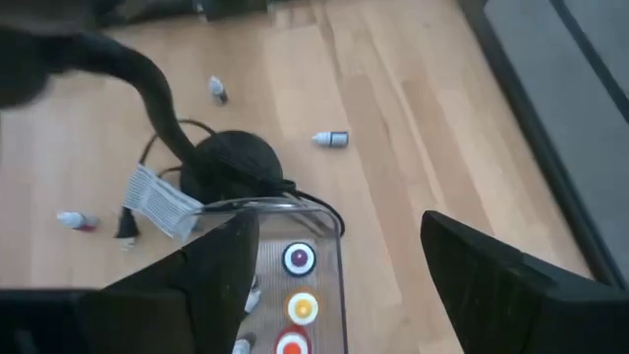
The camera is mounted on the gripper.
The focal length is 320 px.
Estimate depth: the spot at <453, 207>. ~16 inches.
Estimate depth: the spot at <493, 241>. ~3 inches.
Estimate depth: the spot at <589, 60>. ~53 inches.
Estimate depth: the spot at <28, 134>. ~17 inches.
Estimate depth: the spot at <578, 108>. ~50 inches.
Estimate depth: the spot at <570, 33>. ~54 inches.
